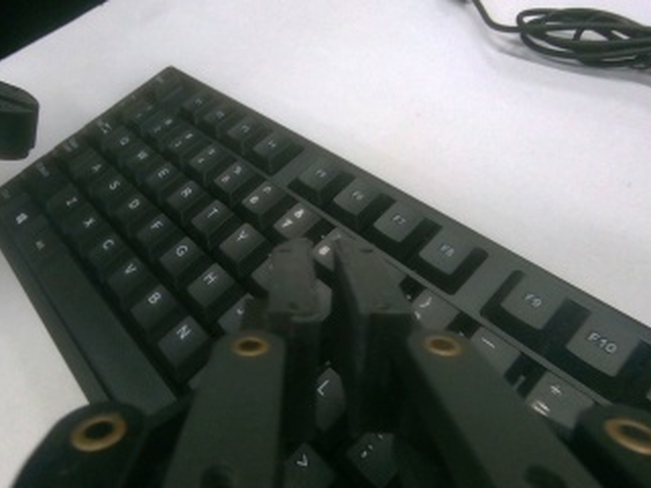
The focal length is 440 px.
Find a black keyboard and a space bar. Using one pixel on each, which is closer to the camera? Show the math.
Black keyboard: at (141, 220), depth ~ 18.2 cm
Space bar: at (129, 377), depth ~ 14.3 cm
Depths: 14.3 < 18.2
Closer to the camera: space bar
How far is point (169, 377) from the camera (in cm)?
14.3
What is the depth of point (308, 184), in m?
0.170
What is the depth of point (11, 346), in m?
0.183
